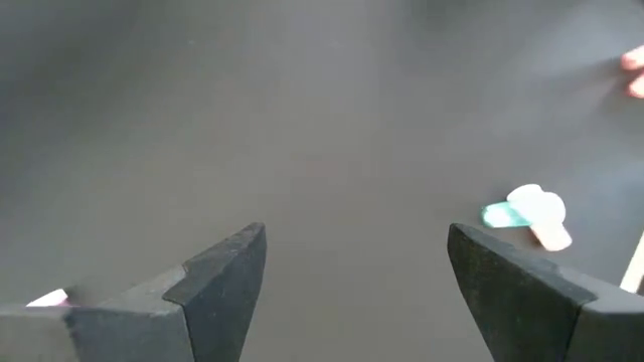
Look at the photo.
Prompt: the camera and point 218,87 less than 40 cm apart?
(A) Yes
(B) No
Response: A

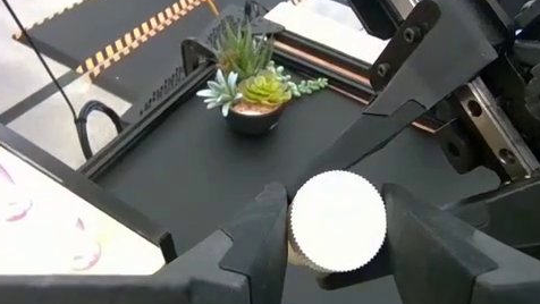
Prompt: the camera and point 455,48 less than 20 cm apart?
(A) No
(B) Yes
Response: B

